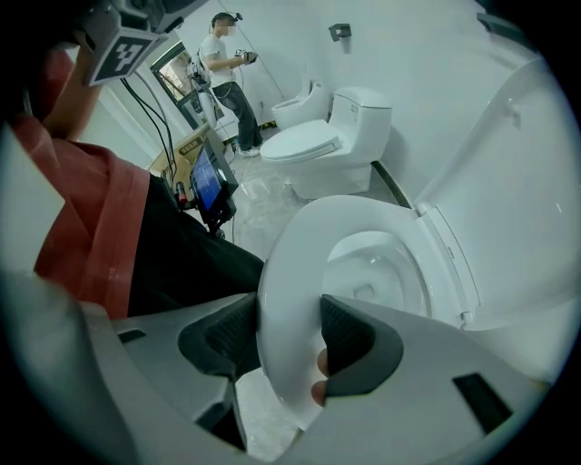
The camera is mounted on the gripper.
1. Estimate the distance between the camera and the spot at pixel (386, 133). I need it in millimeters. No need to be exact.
493 mm
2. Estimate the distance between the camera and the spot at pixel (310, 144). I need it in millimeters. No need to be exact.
594 mm
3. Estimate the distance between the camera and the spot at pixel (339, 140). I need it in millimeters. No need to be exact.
591 mm
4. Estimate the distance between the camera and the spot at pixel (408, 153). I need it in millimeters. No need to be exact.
563 mm
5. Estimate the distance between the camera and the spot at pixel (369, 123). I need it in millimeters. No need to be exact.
460 mm
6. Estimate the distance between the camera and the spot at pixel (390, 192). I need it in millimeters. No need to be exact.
851 mm
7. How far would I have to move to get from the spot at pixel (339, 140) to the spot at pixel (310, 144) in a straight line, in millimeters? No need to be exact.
147 mm
